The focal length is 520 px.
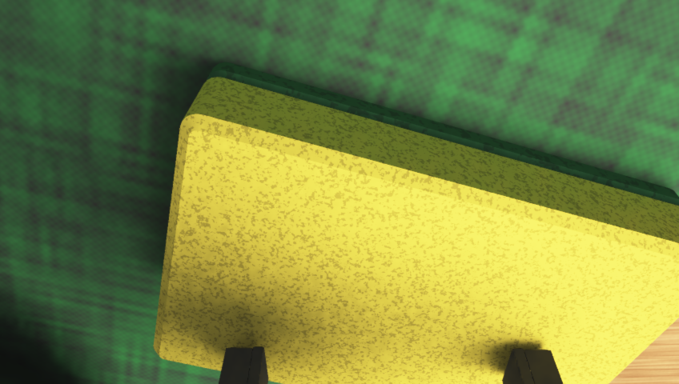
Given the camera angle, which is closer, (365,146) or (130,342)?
(365,146)

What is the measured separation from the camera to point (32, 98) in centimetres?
11.1

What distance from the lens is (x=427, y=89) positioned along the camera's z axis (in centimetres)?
10.6

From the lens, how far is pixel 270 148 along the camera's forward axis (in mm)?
87

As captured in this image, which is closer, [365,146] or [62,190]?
[365,146]

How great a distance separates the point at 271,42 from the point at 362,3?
0.019m

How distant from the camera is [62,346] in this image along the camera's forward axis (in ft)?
0.536

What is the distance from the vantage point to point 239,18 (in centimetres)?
9.9

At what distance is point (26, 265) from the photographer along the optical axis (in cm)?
14.2

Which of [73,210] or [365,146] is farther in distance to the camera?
[73,210]

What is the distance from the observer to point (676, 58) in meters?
0.100

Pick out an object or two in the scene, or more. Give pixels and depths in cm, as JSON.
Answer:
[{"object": "sponge", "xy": [400, 245], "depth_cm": 9.9}]

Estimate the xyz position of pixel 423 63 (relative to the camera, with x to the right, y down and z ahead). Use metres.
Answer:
(0.017, -0.025, 0.103)

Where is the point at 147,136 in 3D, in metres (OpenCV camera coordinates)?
(-0.043, -0.012, 0.116)

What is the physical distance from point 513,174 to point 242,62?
2.28 inches

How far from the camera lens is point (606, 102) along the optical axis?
0.106 m

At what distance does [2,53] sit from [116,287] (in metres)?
0.069

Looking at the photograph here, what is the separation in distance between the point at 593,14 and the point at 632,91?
0.019 meters
